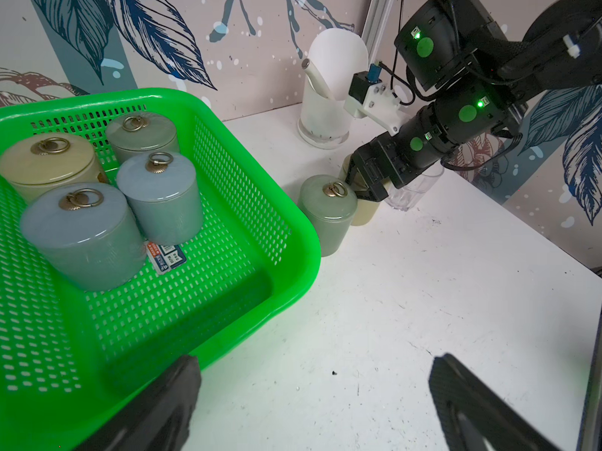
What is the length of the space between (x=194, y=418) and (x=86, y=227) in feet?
0.637

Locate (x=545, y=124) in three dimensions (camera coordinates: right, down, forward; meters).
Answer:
(0.498, -0.194, 0.480)

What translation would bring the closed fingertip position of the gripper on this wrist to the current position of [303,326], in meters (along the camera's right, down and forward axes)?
(-0.002, 0.066, 0.217)

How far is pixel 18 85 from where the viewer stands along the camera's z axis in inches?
14.50

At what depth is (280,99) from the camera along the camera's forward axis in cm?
65.5

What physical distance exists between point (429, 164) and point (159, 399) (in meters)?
0.313

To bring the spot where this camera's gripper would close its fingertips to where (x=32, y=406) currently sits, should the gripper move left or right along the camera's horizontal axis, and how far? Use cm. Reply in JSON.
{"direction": "left", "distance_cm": 18.4}

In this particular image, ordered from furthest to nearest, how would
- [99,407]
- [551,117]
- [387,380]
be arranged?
[551,117] → [387,380] → [99,407]

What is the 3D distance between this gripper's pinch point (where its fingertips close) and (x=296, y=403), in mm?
209

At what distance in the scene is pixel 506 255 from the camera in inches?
17.41

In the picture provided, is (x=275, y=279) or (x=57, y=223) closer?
(x=57, y=223)

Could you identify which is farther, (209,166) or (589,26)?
(209,166)

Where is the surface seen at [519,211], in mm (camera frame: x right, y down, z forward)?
(526, -33, 574)

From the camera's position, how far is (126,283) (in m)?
0.312

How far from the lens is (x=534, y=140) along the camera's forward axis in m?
0.502

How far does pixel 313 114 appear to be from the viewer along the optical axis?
494 mm

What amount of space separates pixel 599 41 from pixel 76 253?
0.438m

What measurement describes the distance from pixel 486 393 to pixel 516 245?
534 millimetres

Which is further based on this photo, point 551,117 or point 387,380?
point 551,117

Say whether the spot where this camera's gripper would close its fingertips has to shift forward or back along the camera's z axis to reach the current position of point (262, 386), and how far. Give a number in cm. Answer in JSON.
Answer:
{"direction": "forward", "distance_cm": 17.5}

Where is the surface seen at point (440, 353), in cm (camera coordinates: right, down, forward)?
(18.0, 15.4, 31.8)

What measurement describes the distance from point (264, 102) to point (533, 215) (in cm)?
68.9

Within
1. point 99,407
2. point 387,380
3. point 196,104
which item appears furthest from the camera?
point 196,104

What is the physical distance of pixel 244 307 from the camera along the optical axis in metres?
0.314

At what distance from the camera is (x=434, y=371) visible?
9.4 cm

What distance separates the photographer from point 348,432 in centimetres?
25.7

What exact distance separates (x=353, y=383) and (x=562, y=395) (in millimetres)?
281
